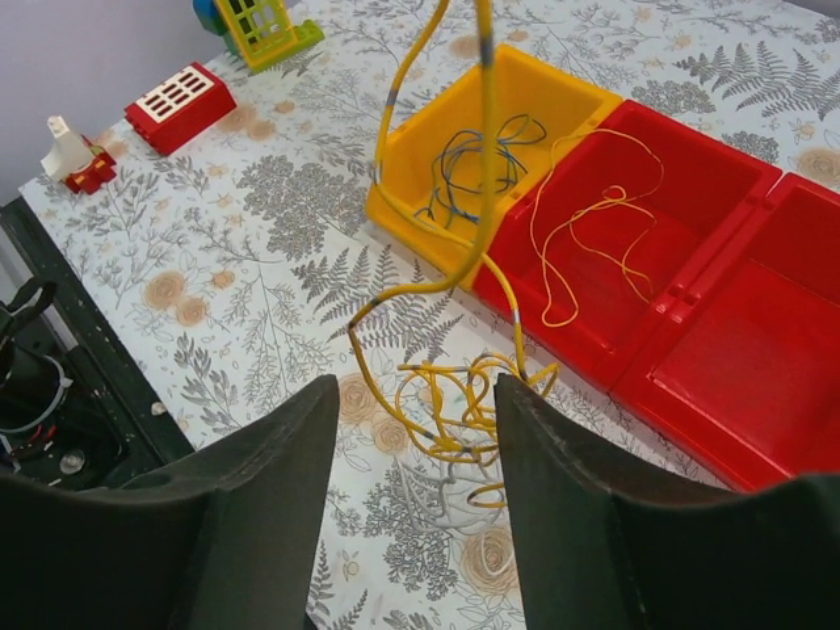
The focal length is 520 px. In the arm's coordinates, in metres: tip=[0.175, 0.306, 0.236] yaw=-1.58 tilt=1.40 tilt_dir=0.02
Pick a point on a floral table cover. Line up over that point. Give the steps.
Floral table cover: pixel (229, 255)
Spot straight below the gripper: (471, 516)
Error right in the image ≈ -0.212 m
Error up in the image ≈ 0.229 m
Image right, in the arm's axes = (cos(yaw), sin(yaw)) = (cos(-1.58), sin(-1.58)) = (-0.009, -1.000)
Image up, in the arm's axes = (-sin(yaw), cos(yaw)) = (1.000, -0.009)
Move = error right · image right + error up · image up = -0.212 · (-0.009, -1.000) + 0.229 · (1.000, -0.009) = (0.231, 0.210) m
New position = tip + move = (0.175, 0.306) + (0.231, 0.210) = (0.406, 0.516) m
Length of the move = √(0.231² + 0.210²) = 0.312 m
Lined up before moving (within 0.02 m)? 0.312 ≥ 0.02, so no
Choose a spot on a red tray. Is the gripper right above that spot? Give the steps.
Red tray: pixel (736, 377)
Spot straight below the gripper: (471, 516)
Error right in the image ≈ 0.186 m
Error up in the image ≈ 0.086 m
Image right, in the arm's axes = (cos(yaw), sin(yaw)) = (cos(-1.58), sin(-1.58)) = (-0.009, -1.000)
Image up, in the arm's axes = (-sin(yaw), cos(yaw)) = (1.000, -0.009)
Move = error right · image right + error up · image up = 0.186 · (-0.009, -1.000) + 0.086 · (1.000, -0.009) = (0.084, -0.187) m
New position = tip + move = (0.175, 0.306) + (0.084, -0.187) = (0.259, 0.119) m
Length of the move = √(0.084² + (-0.187)²) = 0.205 m
Lined up (within 0.02 m)? 0.205 ≥ 0.02, so no
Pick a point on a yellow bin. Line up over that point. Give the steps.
Yellow bin: pixel (570, 105)
Spot straight below the gripper: (471, 516)
Error right in the image ≈ 0.097 m
Error up in the image ≈ 0.300 m
Image right, in the arm's axes = (cos(yaw), sin(yaw)) = (cos(-1.58), sin(-1.58)) = (-0.009, -1.000)
Image up, in the arm's axes = (-sin(yaw), cos(yaw)) = (1.000, -0.009)
Move = error right · image right + error up · image up = 0.097 · (-0.009, -1.000) + 0.300 · (1.000, -0.009) = (0.299, -0.100) m
New position = tip + move = (0.175, 0.306) + (0.299, -0.100) = (0.474, 0.206) m
Length of the move = √(0.299² + (-0.100)²) = 0.315 m
Lined up before moving (within 0.02 m)? 0.315 ≥ 0.02, so no
